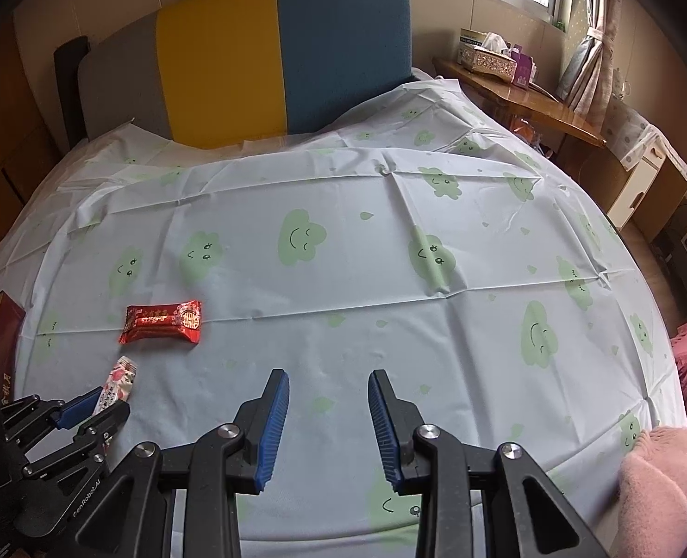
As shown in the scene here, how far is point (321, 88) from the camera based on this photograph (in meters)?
0.677

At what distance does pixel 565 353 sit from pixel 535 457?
0.100m

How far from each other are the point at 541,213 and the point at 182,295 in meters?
0.416

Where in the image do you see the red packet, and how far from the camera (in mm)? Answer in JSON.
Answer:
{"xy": [163, 323], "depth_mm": 188}

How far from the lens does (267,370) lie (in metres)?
0.187

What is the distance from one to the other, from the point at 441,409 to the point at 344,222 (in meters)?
0.186

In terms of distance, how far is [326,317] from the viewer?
214mm

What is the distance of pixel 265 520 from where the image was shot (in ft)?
0.407

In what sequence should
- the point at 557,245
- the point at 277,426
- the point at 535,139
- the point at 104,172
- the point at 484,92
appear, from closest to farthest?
the point at 277,426 < the point at 557,245 < the point at 104,172 < the point at 484,92 < the point at 535,139

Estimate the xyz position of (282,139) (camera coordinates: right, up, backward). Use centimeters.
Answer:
(-16.7, 40.0, -72.9)

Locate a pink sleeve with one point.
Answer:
(654, 487)

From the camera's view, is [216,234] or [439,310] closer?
[439,310]

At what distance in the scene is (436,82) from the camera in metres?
0.607

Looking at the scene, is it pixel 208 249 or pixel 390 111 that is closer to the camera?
pixel 208 249

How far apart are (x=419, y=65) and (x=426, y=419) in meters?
1.174

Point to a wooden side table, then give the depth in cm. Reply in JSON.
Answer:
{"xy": [520, 94], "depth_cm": 61.6}

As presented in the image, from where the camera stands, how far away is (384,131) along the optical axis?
1.966ft

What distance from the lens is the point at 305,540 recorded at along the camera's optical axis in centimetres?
11.8

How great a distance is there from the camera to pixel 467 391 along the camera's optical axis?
18.0 centimetres

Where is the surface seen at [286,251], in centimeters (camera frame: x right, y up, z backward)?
(-5.1, 2.5, -25.1)
